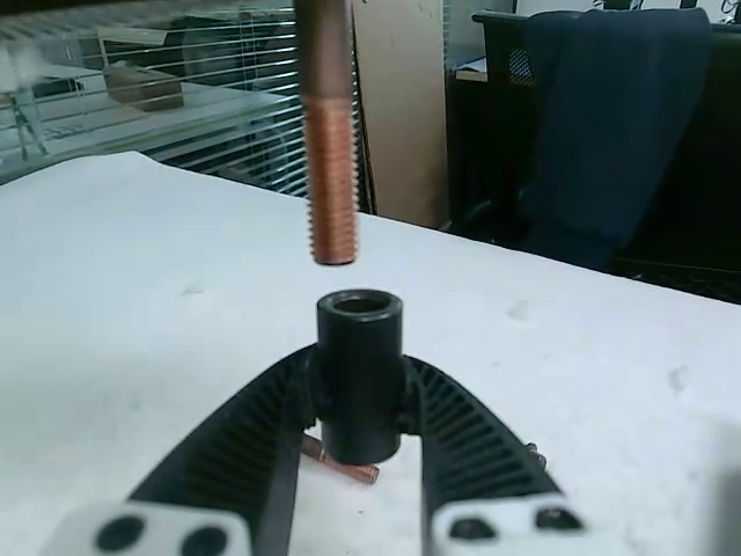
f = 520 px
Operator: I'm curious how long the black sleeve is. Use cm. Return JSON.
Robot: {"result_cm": 4.2}
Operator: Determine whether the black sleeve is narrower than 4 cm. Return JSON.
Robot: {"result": true}
